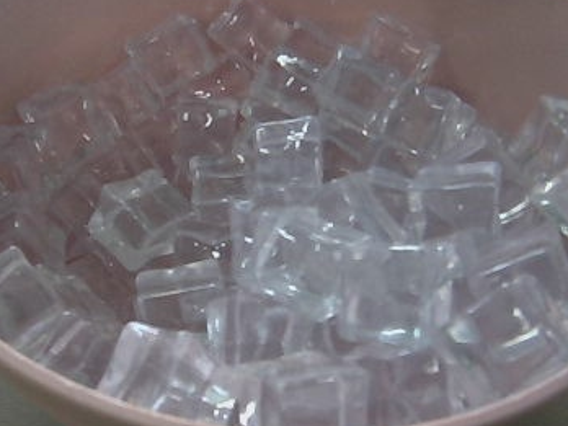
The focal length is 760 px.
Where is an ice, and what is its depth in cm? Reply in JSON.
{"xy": [137, 214], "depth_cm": 23.3}
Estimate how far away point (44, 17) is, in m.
0.242
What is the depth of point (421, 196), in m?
0.201
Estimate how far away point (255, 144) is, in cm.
22.9
